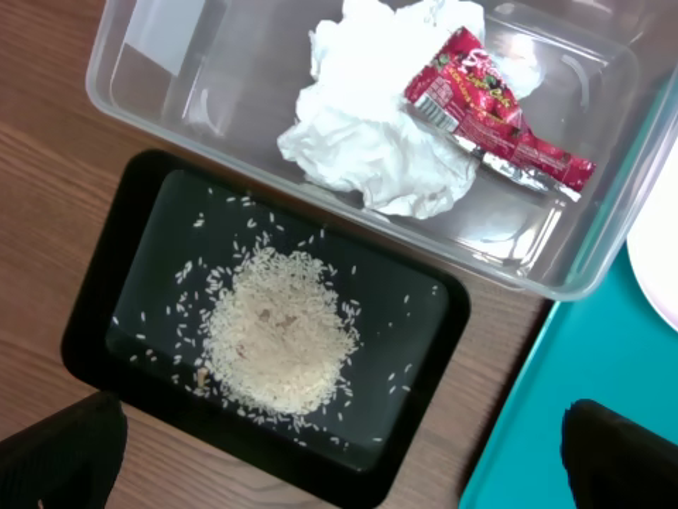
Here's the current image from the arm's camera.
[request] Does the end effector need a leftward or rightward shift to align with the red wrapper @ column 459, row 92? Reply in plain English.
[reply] With respect to the fingers, the red wrapper is located on the right.
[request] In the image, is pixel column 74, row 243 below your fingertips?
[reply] No.
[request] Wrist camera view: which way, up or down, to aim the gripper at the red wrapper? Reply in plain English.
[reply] In image space, the end effector points at the red wrapper after moving up.
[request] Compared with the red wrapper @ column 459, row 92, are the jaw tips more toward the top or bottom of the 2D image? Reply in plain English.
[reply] The jaw tips are nearer the bottom of the 2D image than the red wrapper @ column 459, row 92.
